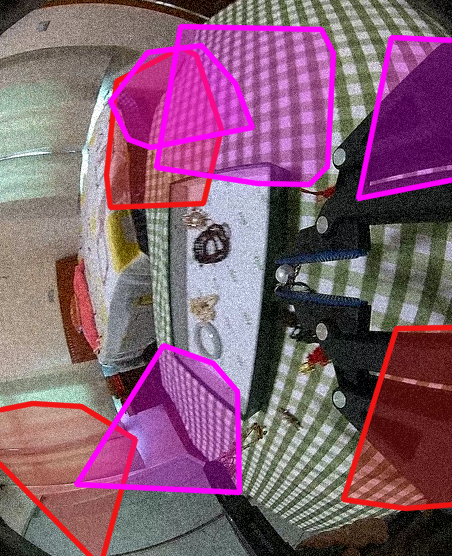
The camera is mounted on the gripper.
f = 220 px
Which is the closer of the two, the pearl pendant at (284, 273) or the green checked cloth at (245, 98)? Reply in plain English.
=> Of the pearl pendant at (284, 273) and the green checked cloth at (245, 98), the one in front from the camera's view is the pearl pendant.
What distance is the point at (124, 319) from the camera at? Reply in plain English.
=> The point at (124, 319) appears at a camera distance of 0.902 m.
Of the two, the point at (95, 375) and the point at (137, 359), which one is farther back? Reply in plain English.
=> Of the point at (95, 375) and the point at (137, 359), the one farther from the camera is the point at (137, 359).
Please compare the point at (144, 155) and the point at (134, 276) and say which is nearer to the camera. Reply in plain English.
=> Between the point at (144, 155) and the point at (134, 276), the one that comes first in depth is the point at (134, 276).
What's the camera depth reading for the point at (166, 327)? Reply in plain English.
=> The range from the camera to the point at (166, 327) is 0.518 m.
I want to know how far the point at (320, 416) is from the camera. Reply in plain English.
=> From the lens, the point at (320, 416) is about 0.214 m away.
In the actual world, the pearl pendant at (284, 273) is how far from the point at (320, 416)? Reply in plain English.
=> As the crow flies, the pearl pendant at (284, 273) to the point at (320, 416) is 0.214 m.
